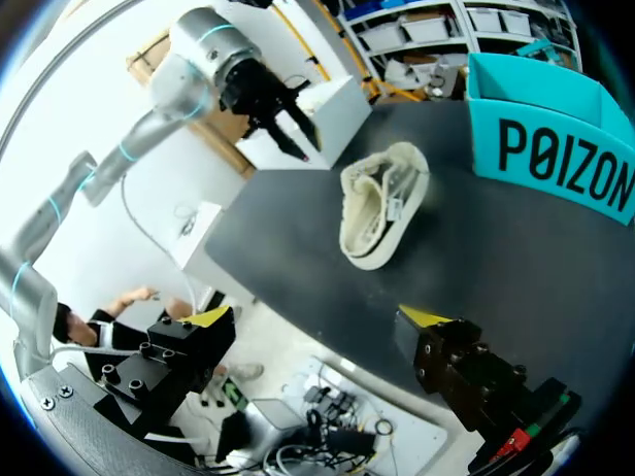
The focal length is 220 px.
Work out how far the spot at (193, 136) is from the camera's viewpoint. Round it. Reply in plain English.
124 centimetres or so.
What is the distance between the camera and the spot at (371, 297)? Round it. Reply in plain English.
The camera is 31 centimetres from the spot at (371, 297).
Tell me how far into the scene the spot at (297, 314) sits, measured from the camera. Round it. Reply in plain English.
Approximately 37 centimetres.
